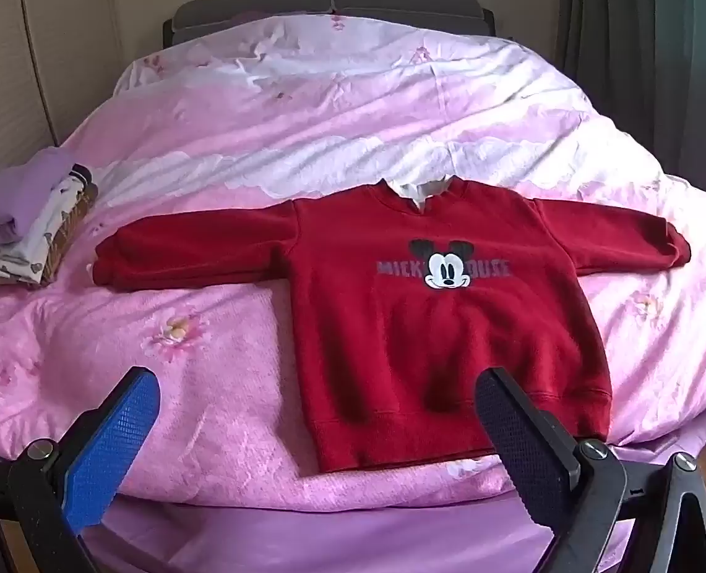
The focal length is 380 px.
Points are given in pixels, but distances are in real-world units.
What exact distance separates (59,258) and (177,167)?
0.269 metres

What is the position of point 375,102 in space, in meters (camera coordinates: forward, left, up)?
(0.724, -0.054, 0.380)

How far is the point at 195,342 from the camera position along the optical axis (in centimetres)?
36.9

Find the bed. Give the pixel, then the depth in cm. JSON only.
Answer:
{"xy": [222, 336], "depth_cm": 37.6}

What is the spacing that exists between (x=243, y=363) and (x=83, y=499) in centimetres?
30.2

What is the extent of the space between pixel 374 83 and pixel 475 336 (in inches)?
24.48

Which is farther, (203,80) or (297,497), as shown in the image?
(203,80)

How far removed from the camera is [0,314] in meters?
0.388

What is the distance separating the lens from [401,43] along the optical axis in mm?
842

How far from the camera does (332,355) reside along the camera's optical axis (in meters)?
0.357

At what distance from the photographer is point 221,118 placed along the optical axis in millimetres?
710

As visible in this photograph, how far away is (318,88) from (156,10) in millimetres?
1884

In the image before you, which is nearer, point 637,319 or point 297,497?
point 297,497

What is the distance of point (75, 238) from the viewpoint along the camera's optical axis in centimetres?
50.8

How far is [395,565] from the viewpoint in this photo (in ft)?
0.862

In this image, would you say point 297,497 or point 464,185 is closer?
point 297,497

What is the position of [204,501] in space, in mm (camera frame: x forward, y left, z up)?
(296, 132, -205)

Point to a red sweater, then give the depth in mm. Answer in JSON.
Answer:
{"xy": [419, 311], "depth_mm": 404}

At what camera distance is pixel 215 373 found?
1.152ft
